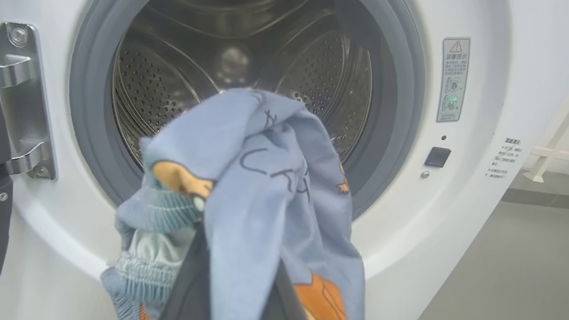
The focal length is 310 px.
Question: The point at (529, 63) — depth? In centimeters, please.
Answer: 29.2 centimeters

Question: So how far away from us is the point at (36, 37) in this picture? In centimeters, please.
Answer: 20.6 centimeters

Question: Out of the point at (466, 28) and the point at (216, 73), which is closer in?
Answer: the point at (466, 28)

Question: What's the distance from my viewpoint to the point at (446, 89)? In centimeters, please.
Answer: 30.8 centimeters

